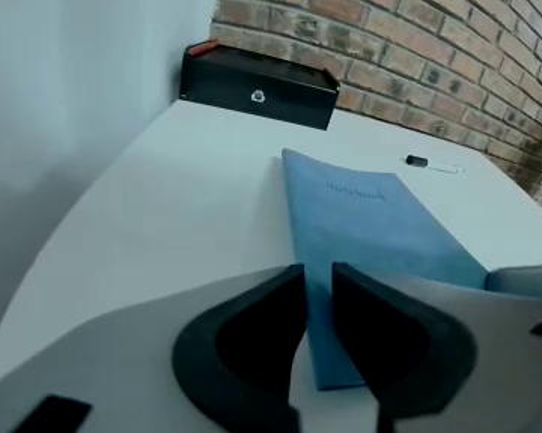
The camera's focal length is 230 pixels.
Prompt: Is it the surface at [514, 142] or the pen at [434, 166] that's closer to the camera?
Response: The pen at [434, 166]

Prompt: If I'm looking through this camera, how far away is the surface at [478, 72]? Use inches.
Response: ~13.6 inches

Prompt: How far away does the surface at [429, 208] sit from the point where this was shot? Use inches.
Response: ~9.7 inches

Prompt: Is the surface at [270, 98] nearer than 28 inches to the camera or not?
Response: Yes

Prompt: Depth to the surface at [303, 130], please. Use inches.
Response: ~13.0 inches

Prompt: Let me know how far beyond the surface at [182, 74] the surface at [506, 74] sits along the viewing direction. Use inches.
Response: ~1.7 inches

Prompt: Judging from the image, how far is the pen at [434, 166] from the surface at [303, 130]? Use inches.
Response: ~9.7 inches

